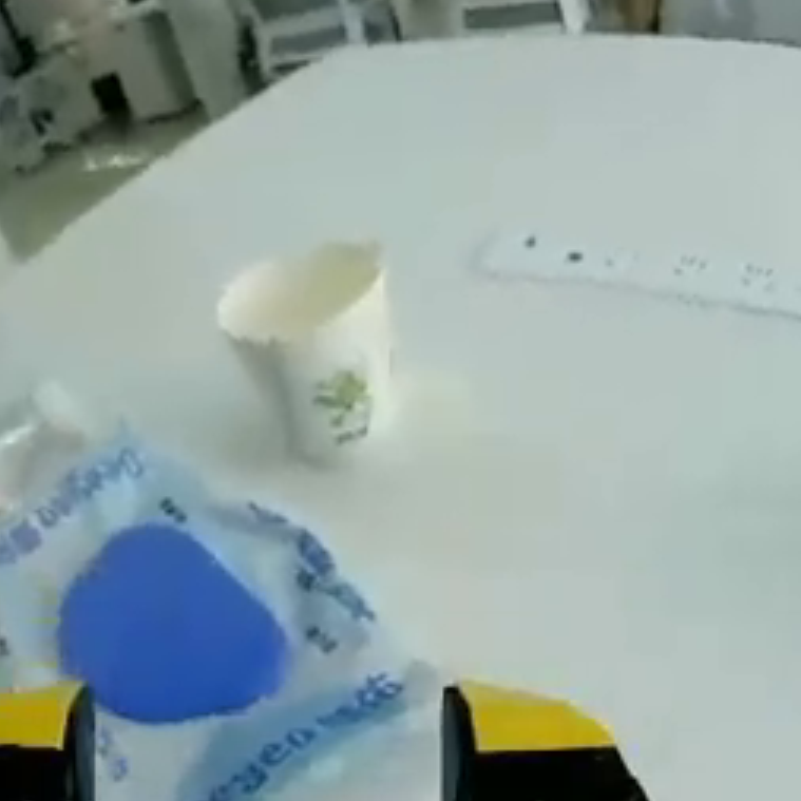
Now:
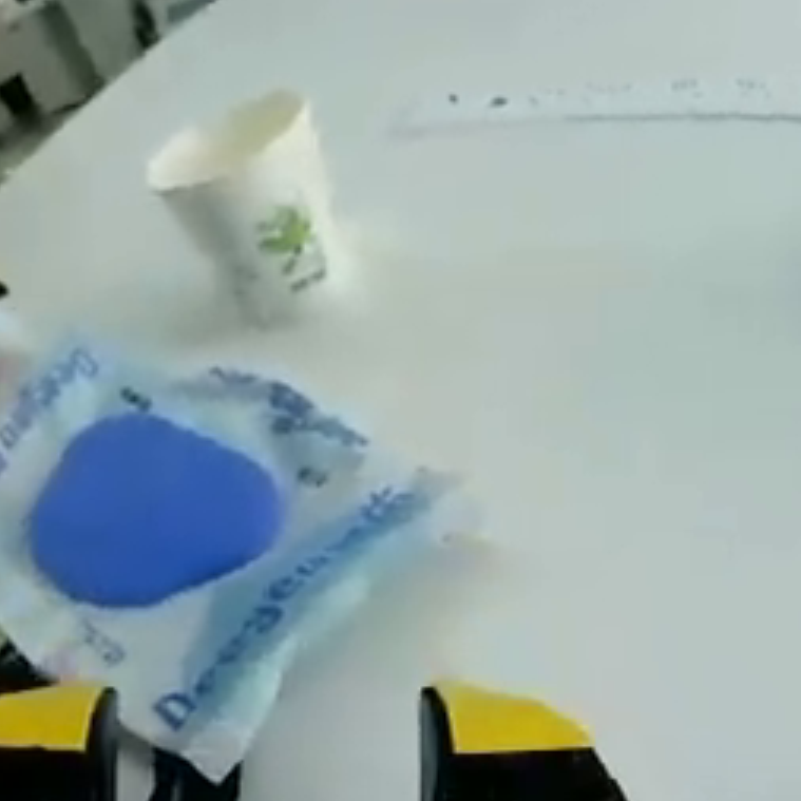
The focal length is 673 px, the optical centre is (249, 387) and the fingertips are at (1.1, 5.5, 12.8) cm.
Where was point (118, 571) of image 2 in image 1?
[134, 684]
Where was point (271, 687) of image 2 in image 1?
out of view
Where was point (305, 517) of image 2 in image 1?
[308, 678]
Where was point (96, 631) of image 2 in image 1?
[110, 741]
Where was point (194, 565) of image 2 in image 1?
[203, 696]
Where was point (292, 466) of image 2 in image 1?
[304, 624]
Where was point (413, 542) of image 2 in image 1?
[392, 738]
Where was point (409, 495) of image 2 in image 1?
[400, 687]
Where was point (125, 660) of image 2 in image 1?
[127, 776]
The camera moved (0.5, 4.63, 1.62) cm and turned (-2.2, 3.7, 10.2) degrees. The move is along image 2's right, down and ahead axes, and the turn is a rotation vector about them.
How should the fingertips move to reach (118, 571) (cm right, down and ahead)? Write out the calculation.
Match in image 1: (134, 684)
Lens distortion: too large to triangulate
Depth by eye ≈ 20.2 cm
Right of the camera ≈ -4.1 cm
Down from the camera ≈ 5.8 cm
Offset = (right, down, depth) - fingertips = (-4.1, 5.8, 20.2) - (1.1, 5.5, 12.8) = (-5.2, 0.3, 7.4) cm
Between the fingers? no
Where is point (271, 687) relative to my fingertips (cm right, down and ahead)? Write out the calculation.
Match in image 1: out of view, so can't triangulate
Depth by eye ≈ 13.7 cm
Right of the camera ≈ 0.5 cm
Down from the camera ≈ 6.6 cm
Offset = (right, down, depth) - fingertips = (0.5, 6.6, 13.7) - (1.1, 5.5, 12.8) = (-0.6, 1.1, 0.9) cm
Between the fingers? maybe
